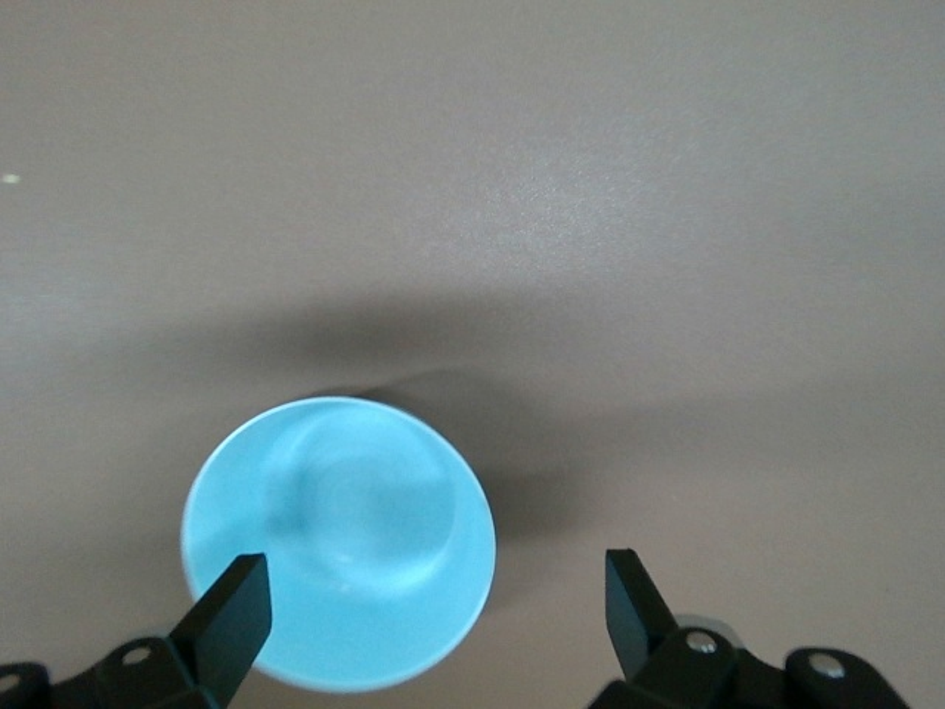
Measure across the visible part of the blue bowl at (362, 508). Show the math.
True span ≈ 12.2 cm
Opposite edges: (240, 428), (444, 656)
Apparent span = sqrt((444 - 240)^2 + (656 - 428)^2) = 306 px
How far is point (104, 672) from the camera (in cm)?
10.0
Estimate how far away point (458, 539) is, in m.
0.260
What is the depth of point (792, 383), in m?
0.254
